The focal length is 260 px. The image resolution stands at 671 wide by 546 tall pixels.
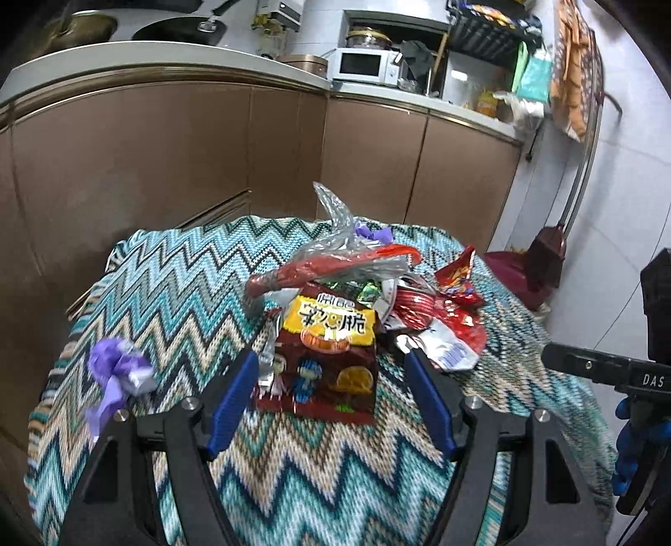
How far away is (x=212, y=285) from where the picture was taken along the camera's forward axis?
278 millimetres

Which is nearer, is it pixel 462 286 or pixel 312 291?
pixel 312 291

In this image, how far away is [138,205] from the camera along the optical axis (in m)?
0.343

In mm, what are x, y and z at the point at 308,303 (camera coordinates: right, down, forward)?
(-17, 15, 186)

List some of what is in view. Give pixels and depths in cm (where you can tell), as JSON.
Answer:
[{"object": "brown snack bag", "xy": [331, 357], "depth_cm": 16.8}, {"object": "dark red dustpan", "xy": [541, 260], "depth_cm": 63.0}, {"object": "purple wrapper", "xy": [118, 370], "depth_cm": 13.7}, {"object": "clear plastic bag", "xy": [336, 234]}, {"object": "zigzag-patterned tablecloth", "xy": [176, 293], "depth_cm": 25.6}]

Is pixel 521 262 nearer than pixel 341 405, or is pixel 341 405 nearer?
pixel 341 405

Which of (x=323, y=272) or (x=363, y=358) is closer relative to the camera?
(x=363, y=358)

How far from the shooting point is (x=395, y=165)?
106.5 centimetres

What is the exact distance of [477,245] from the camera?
114.1 centimetres

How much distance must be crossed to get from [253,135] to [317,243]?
0.562 m

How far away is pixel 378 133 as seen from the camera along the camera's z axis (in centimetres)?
100.3

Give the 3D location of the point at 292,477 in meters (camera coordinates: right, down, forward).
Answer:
(-0.026, 0.131, 0.137)

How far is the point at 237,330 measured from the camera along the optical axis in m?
0.233

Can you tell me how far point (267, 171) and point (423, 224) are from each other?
785 mm

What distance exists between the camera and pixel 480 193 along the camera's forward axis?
99.7cm

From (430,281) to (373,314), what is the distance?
0.522 ft

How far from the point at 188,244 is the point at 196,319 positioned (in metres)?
0.156

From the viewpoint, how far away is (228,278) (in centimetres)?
29.2
